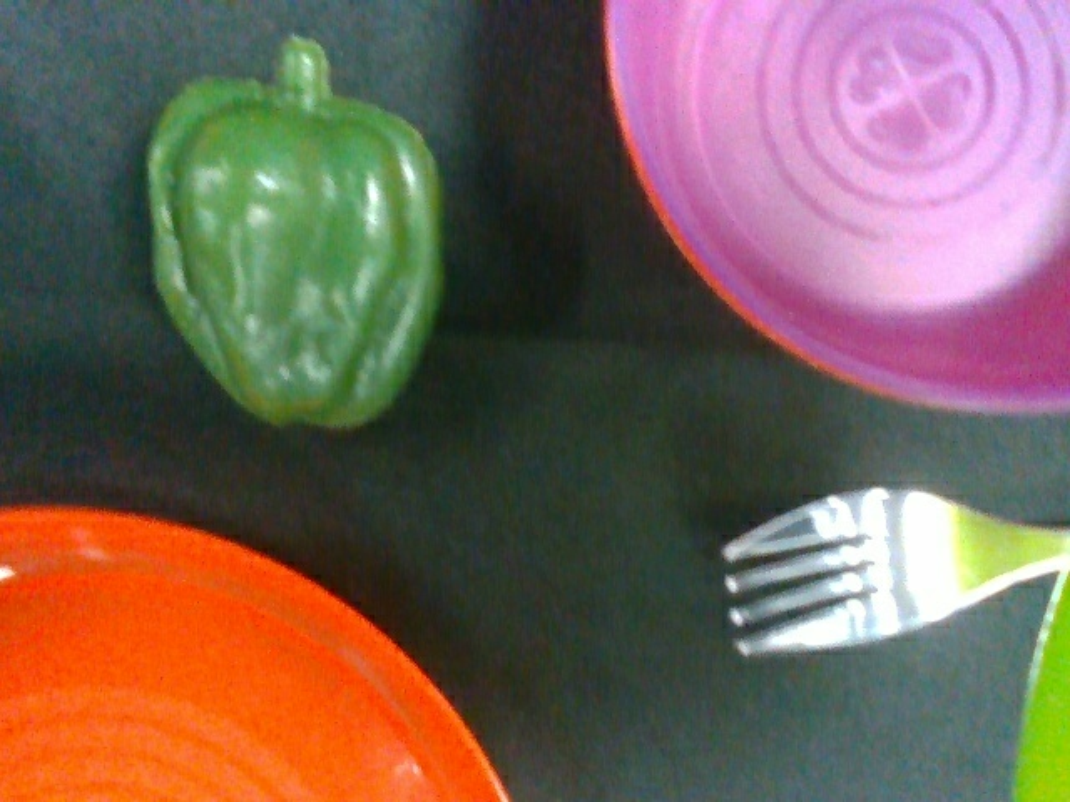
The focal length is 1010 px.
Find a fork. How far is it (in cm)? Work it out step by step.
Location: (870, 572)
Opposite edges: (882, 488), (910, 632)
Apparent span = √((910 - 882)² + (632 - 488)²) = 147 px
True span ≈ 2.9 cm
Distance from the camera = focal length · true span / apparent span = 1010 · 2.9 / 147 = 19.9 cm
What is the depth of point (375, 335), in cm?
17.7
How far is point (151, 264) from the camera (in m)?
0.205
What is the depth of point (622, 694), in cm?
20.4
